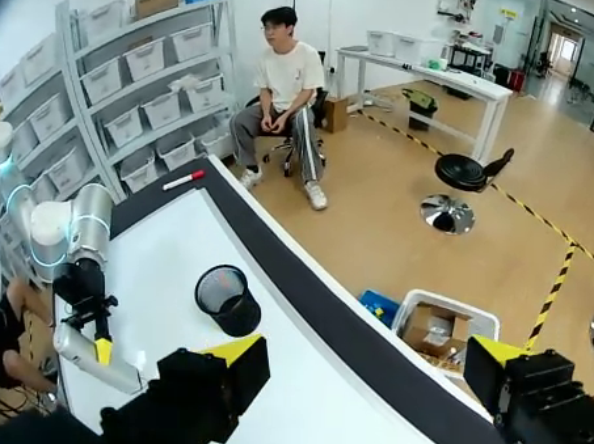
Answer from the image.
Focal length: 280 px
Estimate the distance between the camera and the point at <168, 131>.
approximately 1874 mm
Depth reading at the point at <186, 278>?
approximately 544 mm
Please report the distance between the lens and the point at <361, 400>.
approximately 336 mm
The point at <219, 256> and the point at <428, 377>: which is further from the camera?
the point at <219, 256>
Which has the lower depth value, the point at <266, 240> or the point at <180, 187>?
the point at <266, 240>
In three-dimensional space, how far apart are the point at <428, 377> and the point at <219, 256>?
approximately 465 mm
